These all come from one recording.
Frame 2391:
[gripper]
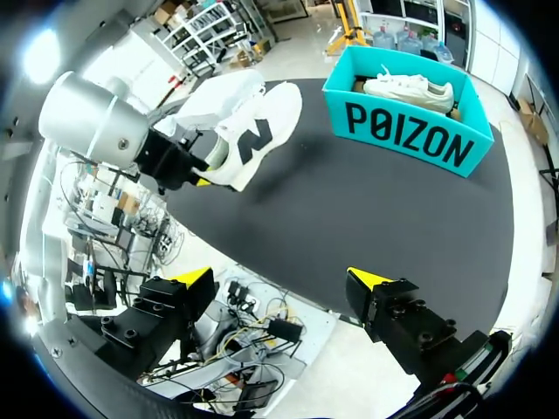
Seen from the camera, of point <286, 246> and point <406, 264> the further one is point <286, 246>.
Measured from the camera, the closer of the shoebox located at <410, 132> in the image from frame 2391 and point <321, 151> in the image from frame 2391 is the shoebox located at <410, 132> in the image from frame 2391.
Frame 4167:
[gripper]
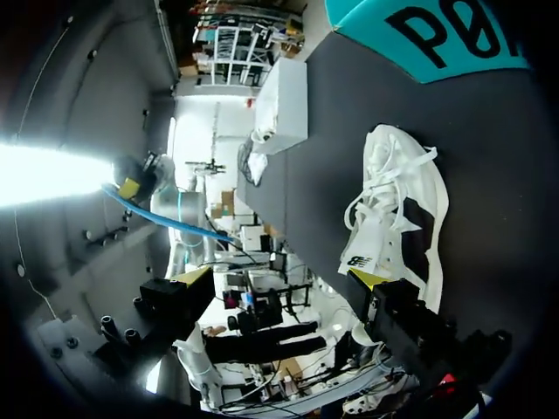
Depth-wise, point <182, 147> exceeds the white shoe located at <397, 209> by 403.6 cm.
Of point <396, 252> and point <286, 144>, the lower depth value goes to point <396, 252>.
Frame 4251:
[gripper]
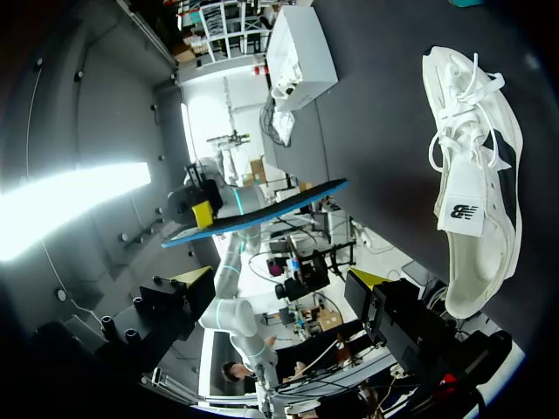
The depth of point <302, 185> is 301.6 cm.
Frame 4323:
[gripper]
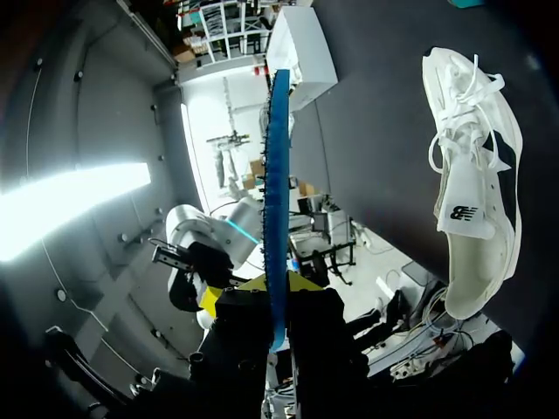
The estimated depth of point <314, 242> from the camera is 262.8 cm.
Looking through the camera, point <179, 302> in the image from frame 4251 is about 6.1 cm away.
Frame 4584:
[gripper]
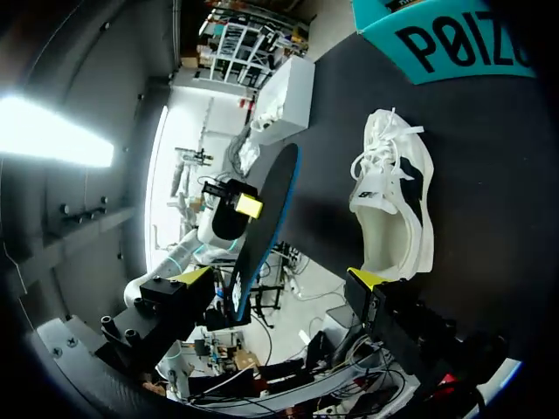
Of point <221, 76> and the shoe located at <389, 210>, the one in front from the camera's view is the shoe located at <389, 210>.
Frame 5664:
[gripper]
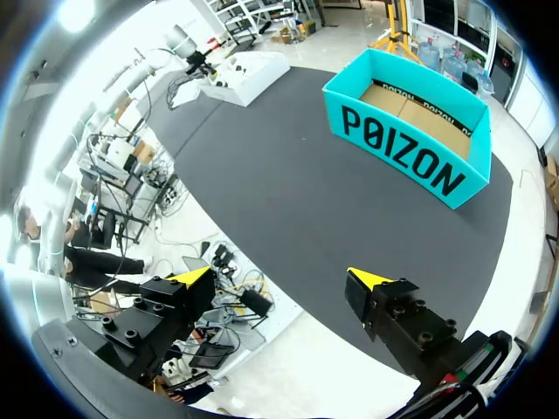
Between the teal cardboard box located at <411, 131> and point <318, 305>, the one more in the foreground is the teal cardboard box located at <411, 131>.
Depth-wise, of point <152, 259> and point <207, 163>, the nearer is point <207, 163>.
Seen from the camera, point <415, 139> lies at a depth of 26.6 cm.
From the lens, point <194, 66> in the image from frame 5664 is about 59.0 cm away.
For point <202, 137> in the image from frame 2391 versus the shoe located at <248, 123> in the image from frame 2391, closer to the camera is the shoe located at <248, 123> in the image from frame 2391.
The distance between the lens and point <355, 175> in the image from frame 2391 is 41.5 cm.
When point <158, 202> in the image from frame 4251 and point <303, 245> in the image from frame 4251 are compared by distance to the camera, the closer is point <303, 245> in the image from frame 4251.
